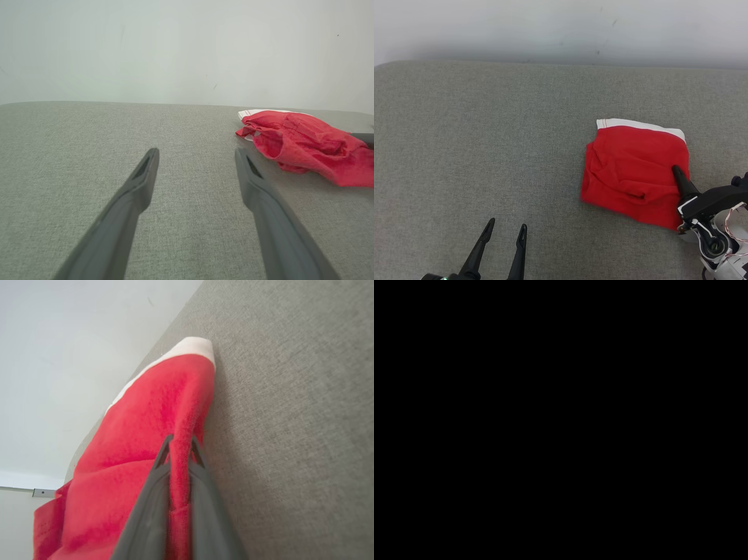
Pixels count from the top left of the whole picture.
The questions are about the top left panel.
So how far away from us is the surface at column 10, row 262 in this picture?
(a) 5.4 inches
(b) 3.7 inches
(a) 5.4 inches
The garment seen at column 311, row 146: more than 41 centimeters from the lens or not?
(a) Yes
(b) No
(b) No
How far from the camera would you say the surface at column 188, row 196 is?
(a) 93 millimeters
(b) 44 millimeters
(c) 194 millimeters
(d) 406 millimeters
(c) 194 millimeters
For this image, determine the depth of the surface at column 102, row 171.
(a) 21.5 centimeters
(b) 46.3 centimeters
(a) 21.5 centimeters
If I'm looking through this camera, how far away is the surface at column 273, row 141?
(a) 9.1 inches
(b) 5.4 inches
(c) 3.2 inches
(a) 9.1 inches
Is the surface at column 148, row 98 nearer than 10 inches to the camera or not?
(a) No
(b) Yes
(a) No
